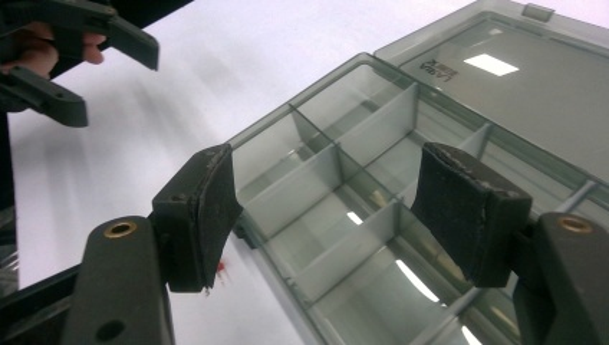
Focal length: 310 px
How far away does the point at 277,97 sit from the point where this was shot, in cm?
Approx. 27.1 cm.
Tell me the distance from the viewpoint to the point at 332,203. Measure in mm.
Approx. 200 mm.
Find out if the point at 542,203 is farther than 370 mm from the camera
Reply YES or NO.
NO.
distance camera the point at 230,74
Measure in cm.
Approx. 30.8 cm.
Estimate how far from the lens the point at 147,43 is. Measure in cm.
Approx. 22.6 cm.
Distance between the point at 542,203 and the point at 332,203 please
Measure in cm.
Approx. 11.6 cm.
